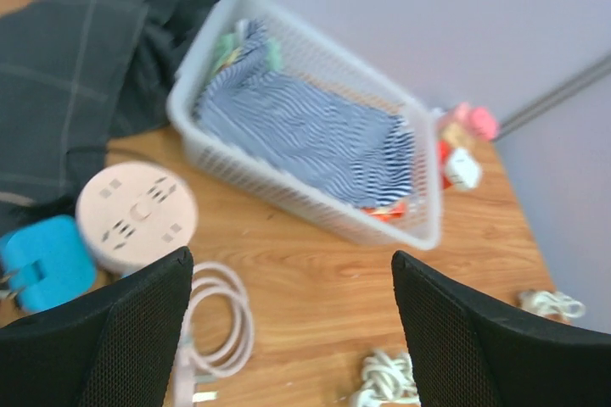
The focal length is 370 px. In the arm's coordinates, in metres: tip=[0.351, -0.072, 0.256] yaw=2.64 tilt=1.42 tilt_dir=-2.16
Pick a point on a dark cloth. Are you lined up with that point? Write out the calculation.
Dark cloth: pixel (48, 80)
Where the gripper would land, going straight down: (164, 343)
Error right in the image ≈ -0.158 m
Error up in the image ≈ 0.211 m
Image right, in the arm's axes = (cos(yaw), sin(yaw)) = (cos(2.64), sin(2.64)) = (-0.877, 0.481)
Image up, in the arm's axes = (-sin(yaw), cos(yaw)) = (-0.481, -0.877)
Move = error right · image right + error up · image up = -0.158 · (-0.877, 0.481) + 0.211 · (-0.481, -0.877) = (0.037, -0.261) m
New position = tip + move = (0.351, -0.072) + (0.037, -0.261) = (0.388, -0.333) m
Length of the move = √(0.037² + (-0.261)²) = 0.264 m
Lined up (within 0.02 m)? 0.264 ≥ 0.02, so no
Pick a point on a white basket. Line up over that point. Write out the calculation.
White basket: pixel (318, 61)
Where the gripper would land, going straight down: (164, 343)
Error right in the image ≈ 0.131 m
Error up in the image ≈ 0.388 m
Image right, in the arm's axes = (cos(yaw), sin(yaw)) = (cos(2.64), sin(2.64)) = (-0.877, 0.481)
Image up, in the arm's axes = (-sin(yaw), cos(yaw)) = (-0.481, -0.877)
Move = error right · image right + error up · image up = 0.131 · (-0.877, 0.481) + 0.388 · (-0.481, -0.877) = (-0.302, -0.277) m
New position = tip + move = (0.351, -0.072) + (-0.302, -0.277) = (0.049, -0.349) m
Length of the move = √((-0.302)² + (-0.277)²) = 0.410 m
Lined up already (within 0.02 m)? 0.410 ≥ 0.02, so no
